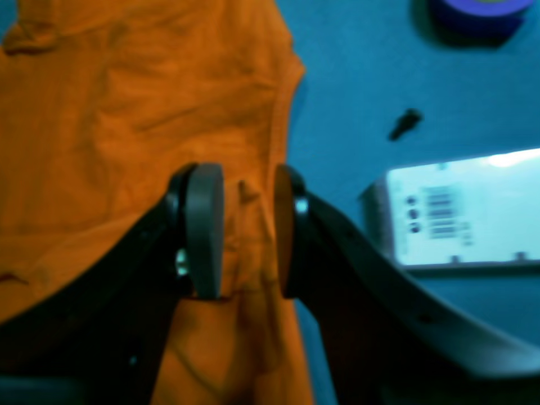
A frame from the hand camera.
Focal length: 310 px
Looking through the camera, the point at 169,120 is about 19 centimeters away.
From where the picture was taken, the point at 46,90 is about 22 centimeters away.
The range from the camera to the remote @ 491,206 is 14 centimeters.
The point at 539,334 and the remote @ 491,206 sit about 6 centimeters from each other.
